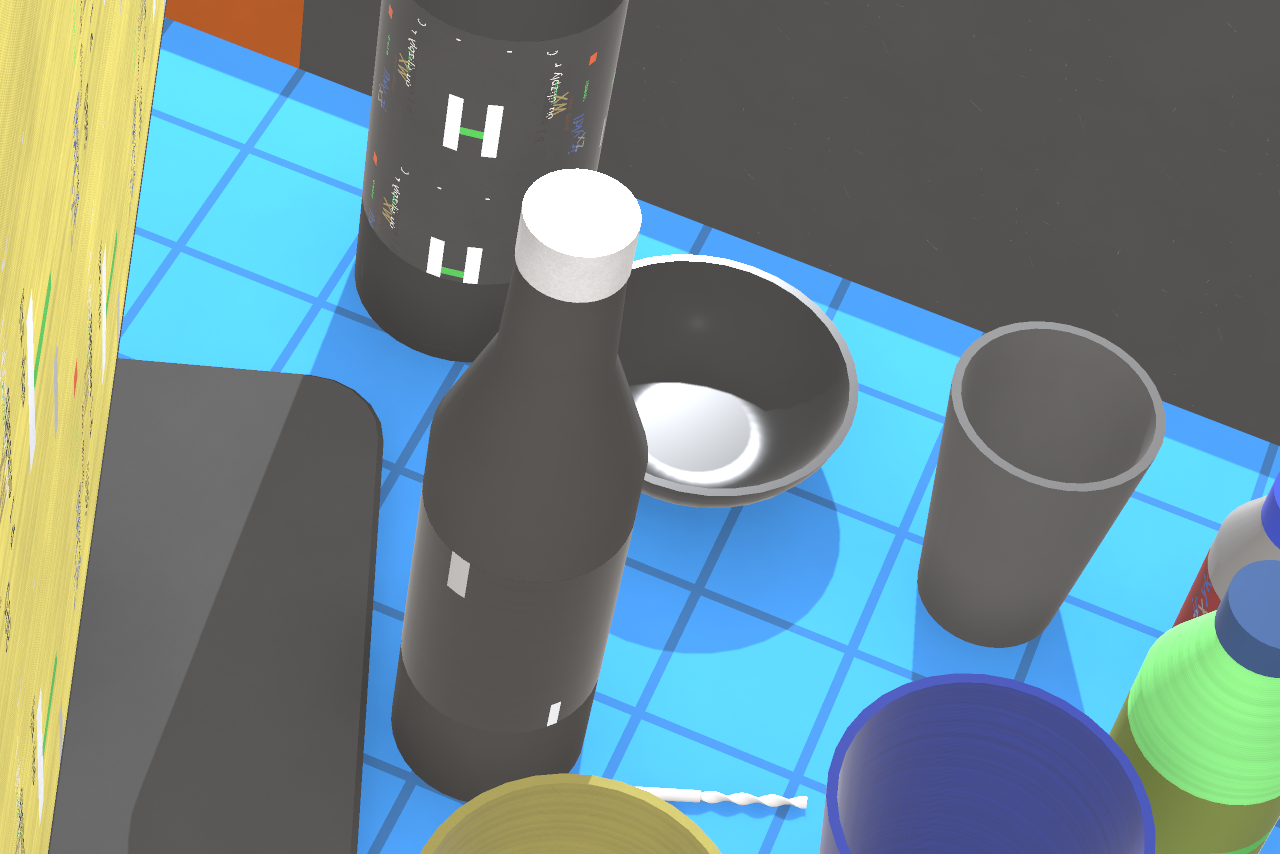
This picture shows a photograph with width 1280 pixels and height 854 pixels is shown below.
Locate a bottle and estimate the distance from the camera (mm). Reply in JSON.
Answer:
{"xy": [526, 508], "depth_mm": 804}

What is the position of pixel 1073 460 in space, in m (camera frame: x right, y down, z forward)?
(0.138, 0.011, 0.967)

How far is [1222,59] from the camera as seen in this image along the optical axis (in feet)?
4.43

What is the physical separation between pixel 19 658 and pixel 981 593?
15.76 inches

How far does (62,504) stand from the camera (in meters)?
0.71

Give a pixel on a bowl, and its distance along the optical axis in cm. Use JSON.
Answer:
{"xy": [731, 380], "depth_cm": 102.8}

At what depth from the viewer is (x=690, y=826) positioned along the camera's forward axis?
0.81 metres

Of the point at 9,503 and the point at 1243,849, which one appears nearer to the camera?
the point at 9,503

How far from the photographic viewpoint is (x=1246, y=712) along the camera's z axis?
82.7 centimetres

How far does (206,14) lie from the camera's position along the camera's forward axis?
7.400ft

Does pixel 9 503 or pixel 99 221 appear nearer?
pixel 9 503

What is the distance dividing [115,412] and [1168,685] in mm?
351

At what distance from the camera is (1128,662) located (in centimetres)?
98.2

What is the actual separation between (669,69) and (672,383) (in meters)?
0.48

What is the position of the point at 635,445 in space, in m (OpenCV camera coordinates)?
(-0.001, 0.005, 0.816)

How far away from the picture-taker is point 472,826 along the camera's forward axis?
31.80 inches

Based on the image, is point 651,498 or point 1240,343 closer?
point 651,498

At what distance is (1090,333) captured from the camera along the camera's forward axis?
93.8 cm

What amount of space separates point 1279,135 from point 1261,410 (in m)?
0.18
